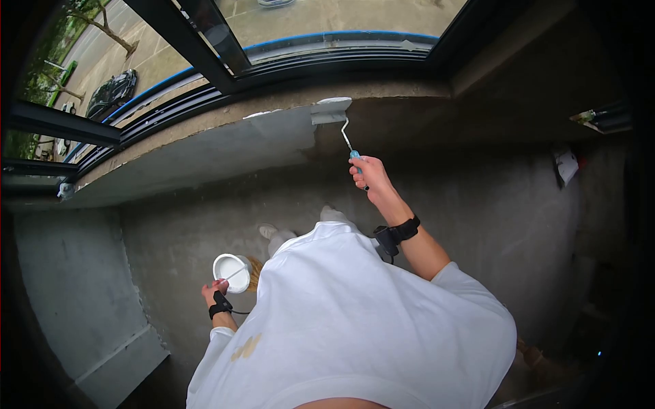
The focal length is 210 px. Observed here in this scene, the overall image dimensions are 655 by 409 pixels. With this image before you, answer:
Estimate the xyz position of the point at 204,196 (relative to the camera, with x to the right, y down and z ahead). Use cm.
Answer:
(-108.4, 0.4, 173.3)

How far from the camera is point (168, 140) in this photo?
0.557 meters

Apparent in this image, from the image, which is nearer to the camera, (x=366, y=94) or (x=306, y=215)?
(x=366, y=94)

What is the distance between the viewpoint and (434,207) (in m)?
1.757

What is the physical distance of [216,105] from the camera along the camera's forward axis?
54.2 cm

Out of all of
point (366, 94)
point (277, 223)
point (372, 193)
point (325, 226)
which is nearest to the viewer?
point (372, 193)

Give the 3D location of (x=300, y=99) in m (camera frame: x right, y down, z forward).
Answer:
(-0.058, -0.273, 0.552)

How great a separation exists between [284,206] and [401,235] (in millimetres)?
1367

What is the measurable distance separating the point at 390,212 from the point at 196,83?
73.5 cm

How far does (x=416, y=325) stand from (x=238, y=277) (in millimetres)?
829

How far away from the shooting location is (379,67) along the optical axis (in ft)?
1.704

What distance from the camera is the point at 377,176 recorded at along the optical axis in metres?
0.440

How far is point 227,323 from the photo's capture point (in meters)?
0.462

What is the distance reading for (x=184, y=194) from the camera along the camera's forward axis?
172.0 centimetres

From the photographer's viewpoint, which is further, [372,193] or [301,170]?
[301,170]

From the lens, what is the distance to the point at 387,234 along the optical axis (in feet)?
1.413

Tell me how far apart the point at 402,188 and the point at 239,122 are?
5.272 ft

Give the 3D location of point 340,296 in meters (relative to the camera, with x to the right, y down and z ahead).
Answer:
(0.029, 0.146, 0.277)

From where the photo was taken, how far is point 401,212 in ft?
1.364

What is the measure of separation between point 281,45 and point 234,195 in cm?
141.7

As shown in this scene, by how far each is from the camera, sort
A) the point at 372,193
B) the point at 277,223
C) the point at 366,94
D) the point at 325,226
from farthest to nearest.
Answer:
1. the point at 277,223
2. the point at 325,226
3. the point at 366,94
4. the point at 372,193

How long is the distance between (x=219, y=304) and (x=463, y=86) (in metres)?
1.031

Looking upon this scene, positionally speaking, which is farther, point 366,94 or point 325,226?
point 325,226
